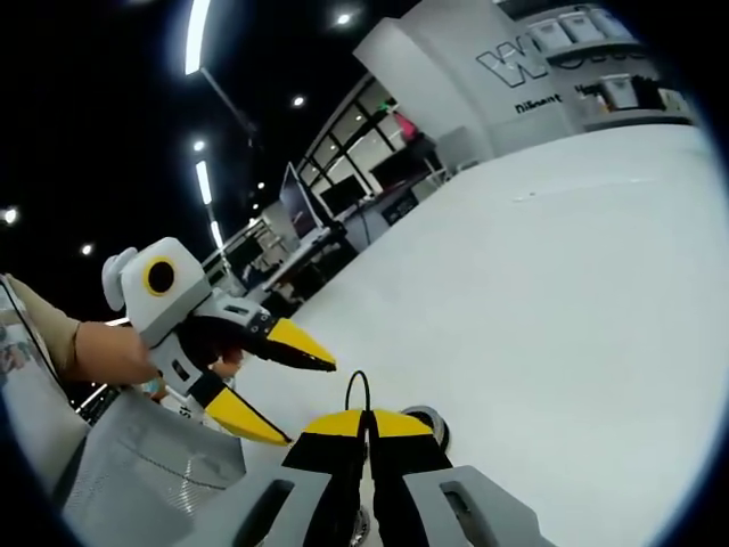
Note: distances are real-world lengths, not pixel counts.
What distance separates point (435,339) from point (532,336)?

My estimate is 0.094 meters.

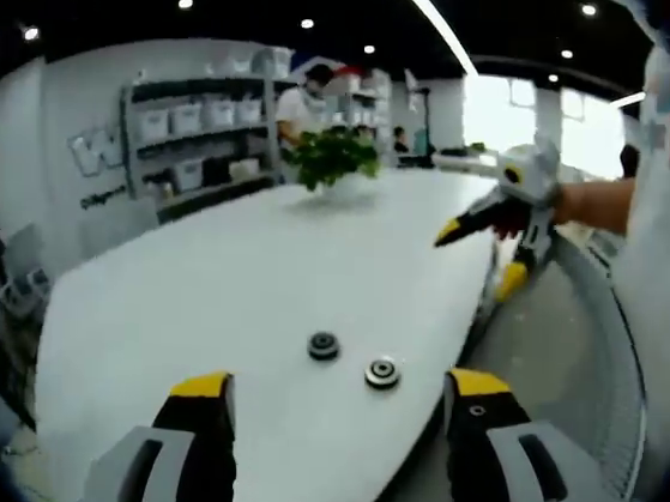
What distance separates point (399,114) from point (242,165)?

My estimate is 3.672 meters.

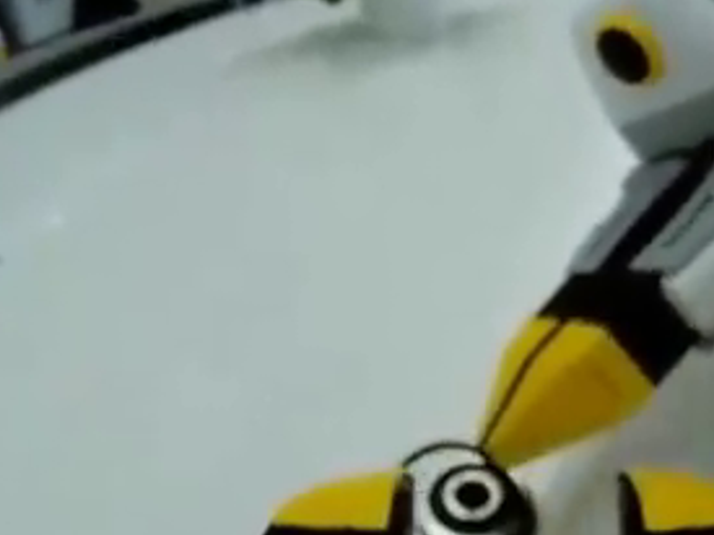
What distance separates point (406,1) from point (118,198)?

My estimate is 0.510 meters.

